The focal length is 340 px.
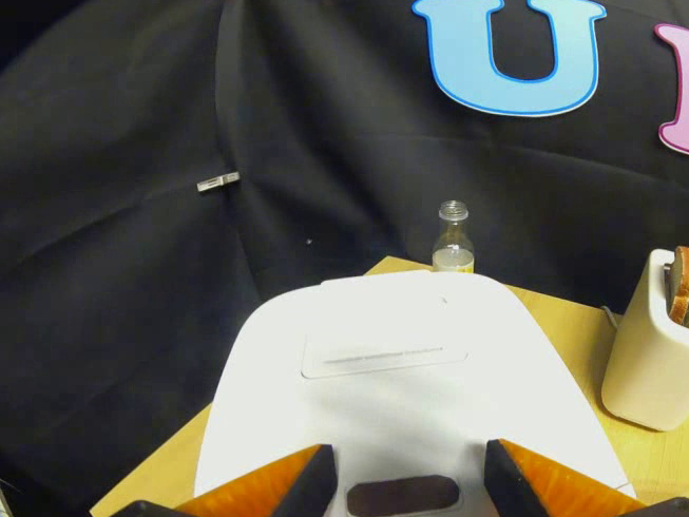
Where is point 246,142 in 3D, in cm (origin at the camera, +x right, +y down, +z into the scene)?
(-24.4, -32.0, 75.2)

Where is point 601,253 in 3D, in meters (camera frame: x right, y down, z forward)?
(0.433, -0.027, 0.455)

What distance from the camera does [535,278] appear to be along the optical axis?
0.548 m

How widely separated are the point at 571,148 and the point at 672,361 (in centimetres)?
39.4

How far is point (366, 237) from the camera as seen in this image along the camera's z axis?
0.734 metres

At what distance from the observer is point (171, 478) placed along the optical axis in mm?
291

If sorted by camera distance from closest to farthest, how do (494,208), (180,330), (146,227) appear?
(494,208), (146,227), (180,330)

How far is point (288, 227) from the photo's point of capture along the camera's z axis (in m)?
0.824

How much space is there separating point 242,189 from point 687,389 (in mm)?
930

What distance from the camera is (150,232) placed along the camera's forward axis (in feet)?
2.206

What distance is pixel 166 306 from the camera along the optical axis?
0.722m

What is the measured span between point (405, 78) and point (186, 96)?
49.6 cm

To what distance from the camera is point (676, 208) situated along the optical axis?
336mm

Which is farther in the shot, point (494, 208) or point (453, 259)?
point (494, 208)

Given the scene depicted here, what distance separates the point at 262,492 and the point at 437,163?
0.591m

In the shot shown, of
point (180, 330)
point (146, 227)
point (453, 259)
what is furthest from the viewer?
point (180, 330)

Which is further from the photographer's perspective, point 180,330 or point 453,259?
point 180,330

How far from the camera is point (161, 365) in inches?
28.29

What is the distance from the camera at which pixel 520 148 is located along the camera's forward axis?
47.6cm

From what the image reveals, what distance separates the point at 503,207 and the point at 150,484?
0.724 metres

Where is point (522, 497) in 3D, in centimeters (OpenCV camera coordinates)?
(5.9, 9.3, 7.6)

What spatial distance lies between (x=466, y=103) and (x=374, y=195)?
10.77 inches

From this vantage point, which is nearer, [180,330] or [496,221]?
[496,221]
